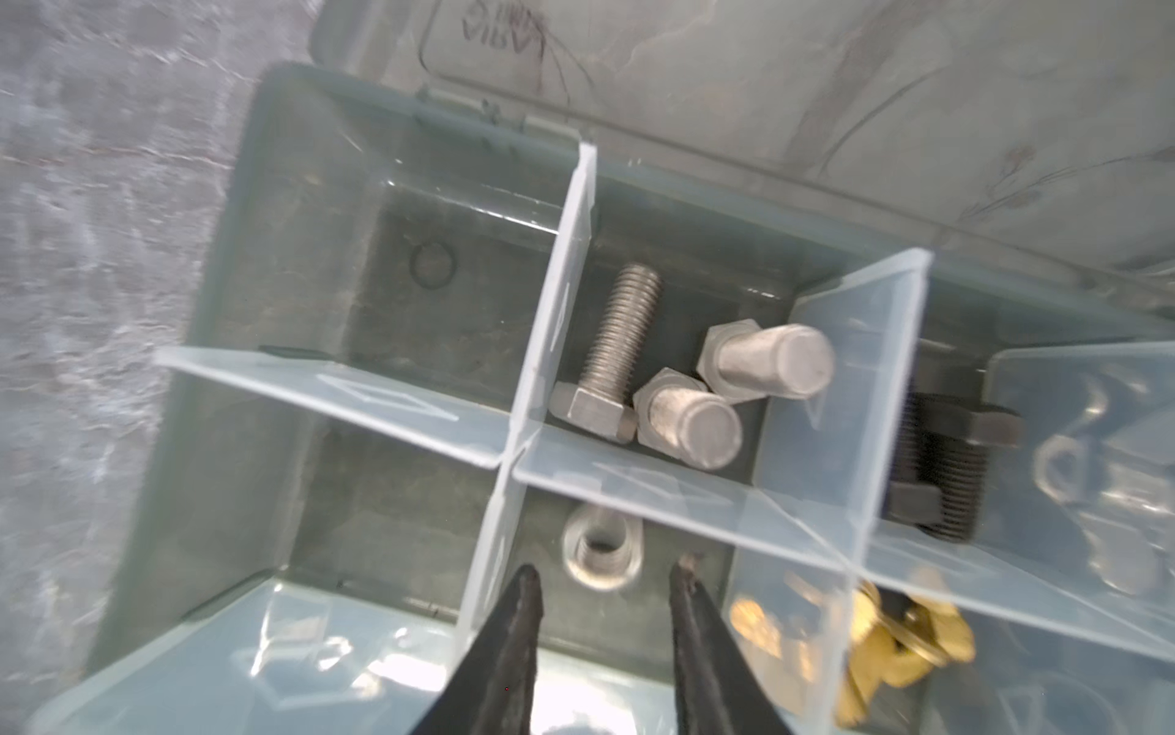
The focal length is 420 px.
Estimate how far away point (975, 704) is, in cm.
12.1
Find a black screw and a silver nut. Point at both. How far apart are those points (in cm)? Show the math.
Black screw: at (941, 458), depth: about 12.5 cm
Silver nut: at (600, 552), depth: about 13.4 cm
Offset in the image plane: about 10.7 cm
Depth offset = 13.4 - 12.5 = 0.9 cm
Distance = sqrt(offset in the image plane^2 + depth offset^2) = sqrt(10.7^2 + 0.9^2) = 10.7 cm
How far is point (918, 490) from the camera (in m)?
0.115
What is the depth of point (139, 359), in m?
0.137
